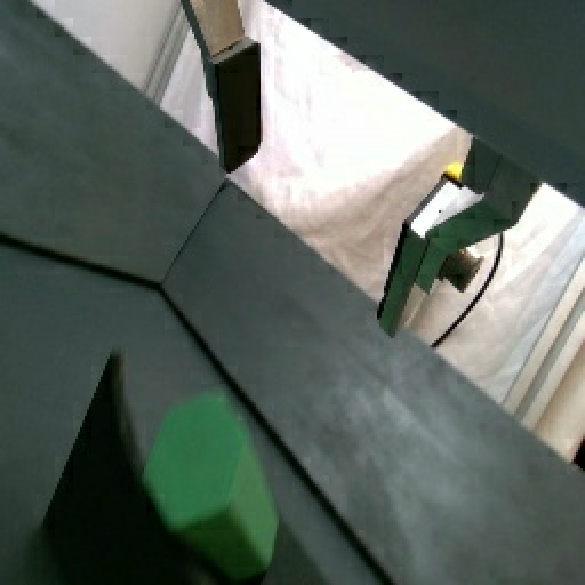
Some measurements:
the depth at the spot at pixel (236, 517) in centimetres? Number only.
Answer:
14.0
Find out if the spot at pixel (161, 234) is farther than 100 cm from the camera
Answer:
no
What is the depth value of the spot at pixel (275, 273) in centimetres? Number only.
Answer:
50.3
Depth reading at the spot at pixel (227, 197) in centimetres? Number only.
Answer:
60.7
What's the range from the camera to the spot at pixel (259, 519) in centimetres? Number only.
Answer:
17.2
In this image, which is closer: the spot at pixel (103, 542) or the spot at pixel (183, 69)?
Answer:
spot at pixel (103, 542)
